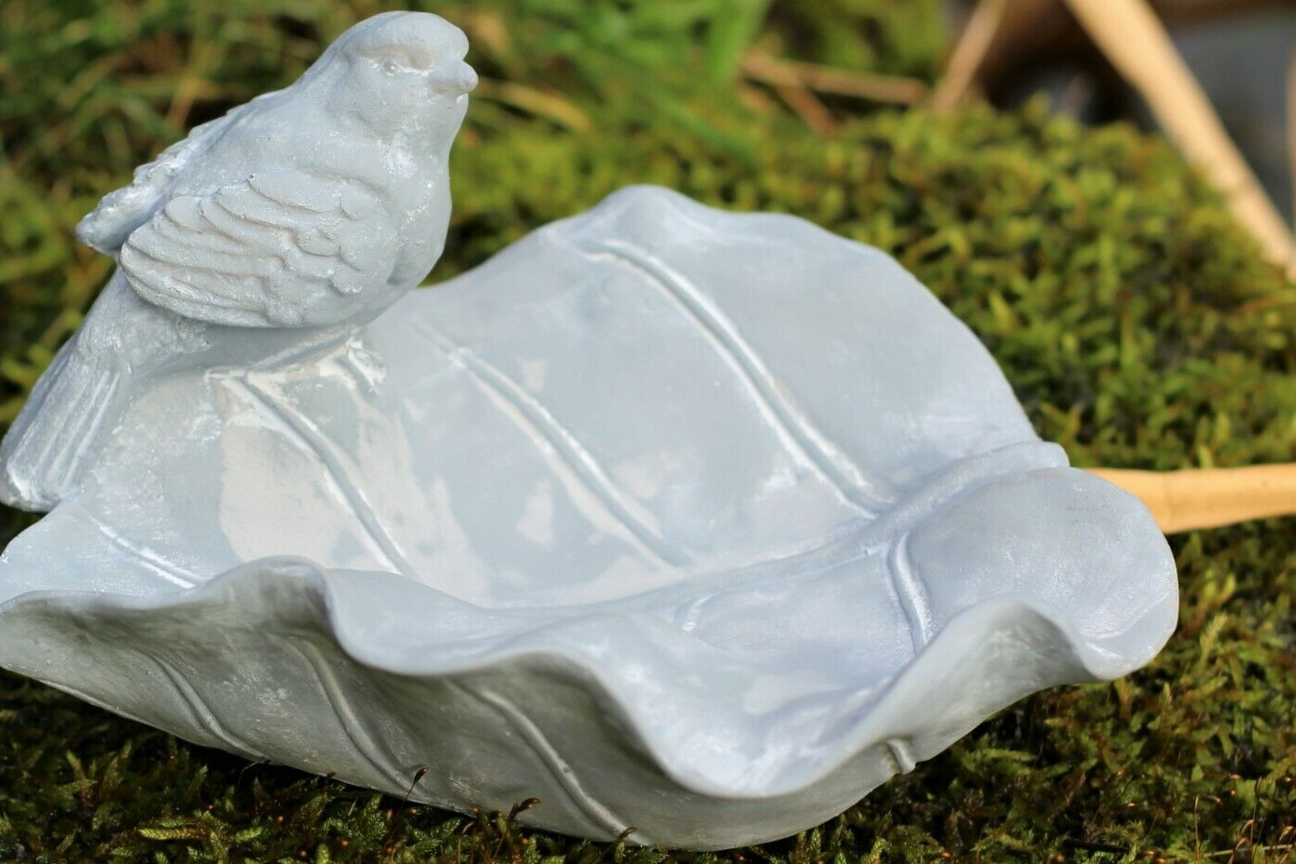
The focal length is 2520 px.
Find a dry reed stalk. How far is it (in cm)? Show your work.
Pixel: (833, 80)
Opposite edges: (741, 65), (926, 95)
Size in the image = sqrt((926 - 741)^2 + (95 - 65)^2) = 187 px
Real size ≈ 3.9 cm
Distance from the camera = focal length * real size / size in the image = 2520 * 3.9 / 187 = 52.6 cm
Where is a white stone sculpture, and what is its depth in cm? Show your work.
Pixel: (539, 489)
Opposite edges: (37, 391), (1175, 615)
Size in the image = sqrt((1175 - 37)^2 + (615 - 391)^2) = 1160 px
Real size ≈ 15.0 cm
Distance from the camera = focal length * real size / size in the image = 2520 * 15.0 / 1160 = 32.6 cm
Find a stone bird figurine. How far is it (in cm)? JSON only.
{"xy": [258, 235], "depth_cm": 32.1}
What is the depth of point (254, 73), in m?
0.483
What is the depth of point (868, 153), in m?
0.443
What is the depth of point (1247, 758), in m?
0.356
